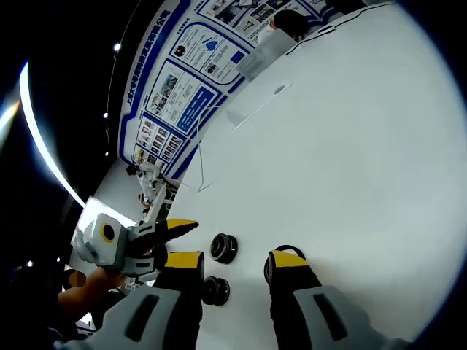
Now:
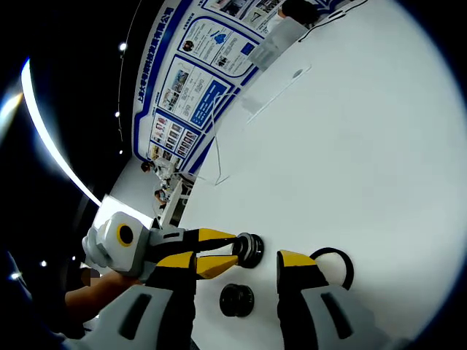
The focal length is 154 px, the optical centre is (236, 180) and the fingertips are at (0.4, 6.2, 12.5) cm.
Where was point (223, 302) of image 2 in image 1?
[203, 292]
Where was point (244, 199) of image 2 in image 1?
[223, 205]
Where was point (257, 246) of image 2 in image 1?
[231, 244]
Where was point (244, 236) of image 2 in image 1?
[221, 236]
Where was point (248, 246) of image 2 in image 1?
[224, 244]
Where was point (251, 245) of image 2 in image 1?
[227, 244]
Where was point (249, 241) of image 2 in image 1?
[225, 241]
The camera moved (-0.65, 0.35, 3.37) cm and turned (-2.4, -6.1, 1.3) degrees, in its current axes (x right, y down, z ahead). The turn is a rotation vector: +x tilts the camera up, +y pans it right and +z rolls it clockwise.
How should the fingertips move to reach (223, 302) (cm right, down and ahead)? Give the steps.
Match in image 1: (203, 292)
Lens distortion: too large to triangulate
Estimated depth ≈ 13.3 cm
Right of the camera ≈ -1.4 cm
Down from the camera ≈ 13.7 cm
From the fingertips = (right, down, depth) - fingertips = (-1.4, 13.7, 13.3) - (0.4, 6.2, 12.5) = (-1.8, 7.5, 0.8) cm
Between the fingers? no
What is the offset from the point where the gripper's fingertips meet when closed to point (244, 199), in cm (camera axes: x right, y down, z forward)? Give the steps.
Match in image 1: (223, 205)
Lens distortion: small
With the camera's turn undone = (223, 205) rotated by (2.4, 6.1, -1.3) degrees = (240, 198)
Shift in x = 240 - 244 = -4 px, too small to triangulate
Estimated depth ≈ 26.1 cm
Right of the camera = (x - centre x) × depth / focal length = (244 - 236) × 26.1 / 154 = 1.4 cm
Down from the camera = (y - centre y) × depth / focal length = (199 - 180) × 26.1 / 154 = 3.2 cm
From the fingertips = (right, down, depth) - fingertips = (1.4, 3.2, 26.1) - (0.4, 6.2, 12.5) = (1.0, -3.0, 13.6) cm
Between the fingers? no
